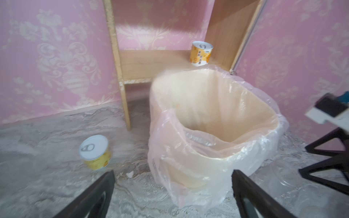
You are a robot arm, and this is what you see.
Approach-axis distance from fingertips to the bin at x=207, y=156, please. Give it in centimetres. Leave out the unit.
4.7
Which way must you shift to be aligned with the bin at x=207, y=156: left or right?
right
